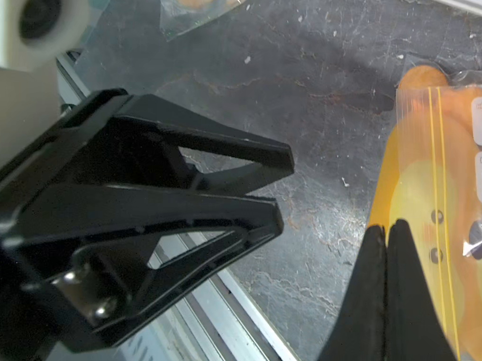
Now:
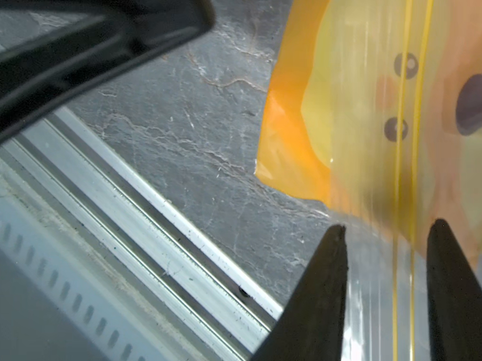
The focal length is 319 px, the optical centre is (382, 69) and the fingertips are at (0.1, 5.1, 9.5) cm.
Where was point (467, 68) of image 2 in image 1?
[469, 217]
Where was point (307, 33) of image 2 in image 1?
[385, 204]
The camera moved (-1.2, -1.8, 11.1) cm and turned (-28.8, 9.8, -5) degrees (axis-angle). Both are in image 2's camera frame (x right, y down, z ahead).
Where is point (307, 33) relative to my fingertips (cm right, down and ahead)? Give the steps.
In image 1: (385, 204)
Lens distortion: small
Corrected for the turn = (385, 204) rotated by (28.8, -9.8, 5) degrees = (326, 34)
Disparity in x = 326 - 307 = 19 px
Pixels from centre = 326 - 382 = -56 px
Depth = (focal length * move right - pixels from centre * move ahead) / disparity = (319 * (-1.2) - (-56) * 11.1) / 19 = (-382.8 - (-621.6)) / 19 = 238.8 / 19 = 12.6 cm
Right of the camera = (x - centre x) * depth / focal length = (307 - 382) * 12.6 / 319 = -3.0 cm
Down from the camera = (y - centre y) * depth / focal length = (33 - 69) * 12.6 / 319 = -1.4 cm
From the fingertips = (right, down, depth) - fingertips = (-3.0, -1.4, 12.6) - (0.1, 5.1, 9.5) = (-3.1, -6.5, 3.1) cm
Between the fingers? no
